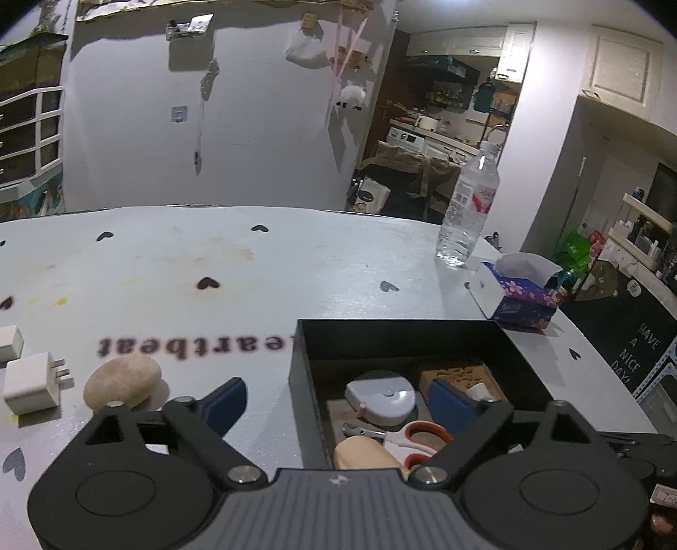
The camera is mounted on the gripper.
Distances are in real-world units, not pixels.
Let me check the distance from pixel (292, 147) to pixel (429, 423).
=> 1019 mm
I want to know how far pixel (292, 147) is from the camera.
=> 986 mm
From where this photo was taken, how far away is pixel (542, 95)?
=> 1179 mm
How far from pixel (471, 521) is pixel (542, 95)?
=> 2014 mm
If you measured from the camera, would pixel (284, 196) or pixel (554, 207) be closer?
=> Pixel (284, 196)
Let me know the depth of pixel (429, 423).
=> 241 mm
